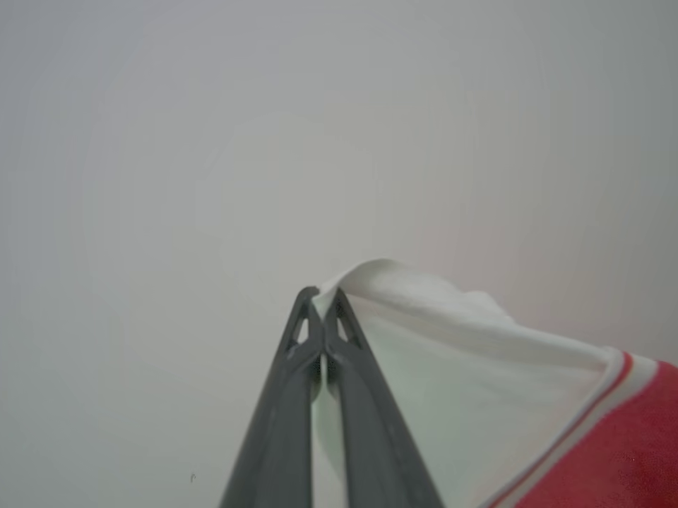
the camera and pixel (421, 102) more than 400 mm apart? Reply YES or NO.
NO

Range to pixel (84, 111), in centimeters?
31.0 cm

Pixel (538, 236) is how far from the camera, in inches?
13.7 in

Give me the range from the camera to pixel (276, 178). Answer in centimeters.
33.9 cm

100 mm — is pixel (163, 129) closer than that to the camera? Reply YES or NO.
NO

